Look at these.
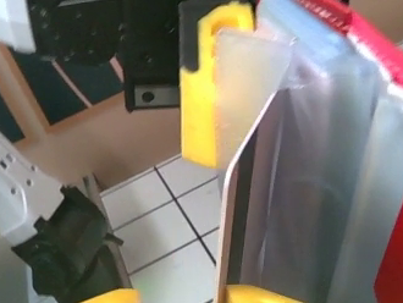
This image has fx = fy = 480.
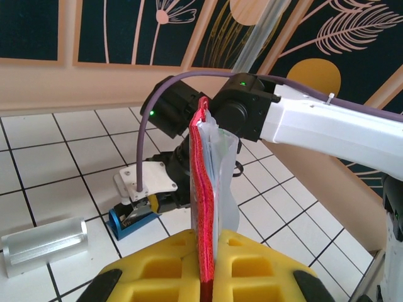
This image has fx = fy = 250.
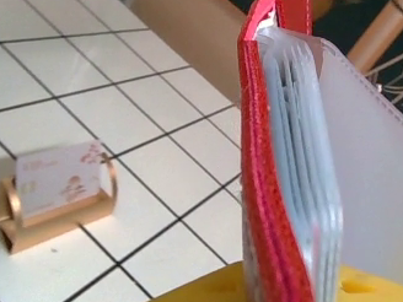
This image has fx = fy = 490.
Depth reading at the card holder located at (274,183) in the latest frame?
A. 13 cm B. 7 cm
B
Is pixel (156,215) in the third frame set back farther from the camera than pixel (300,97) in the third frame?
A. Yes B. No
A
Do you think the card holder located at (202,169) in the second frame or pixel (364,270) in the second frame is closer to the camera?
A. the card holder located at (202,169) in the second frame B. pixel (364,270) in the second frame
A
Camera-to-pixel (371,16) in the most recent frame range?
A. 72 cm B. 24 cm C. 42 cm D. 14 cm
A
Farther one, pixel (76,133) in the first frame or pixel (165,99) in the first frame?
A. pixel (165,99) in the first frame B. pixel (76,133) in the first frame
B
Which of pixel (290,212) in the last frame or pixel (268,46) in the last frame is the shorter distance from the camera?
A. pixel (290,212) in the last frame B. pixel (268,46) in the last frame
A
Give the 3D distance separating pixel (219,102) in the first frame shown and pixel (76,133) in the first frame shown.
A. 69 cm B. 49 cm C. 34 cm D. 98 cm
A
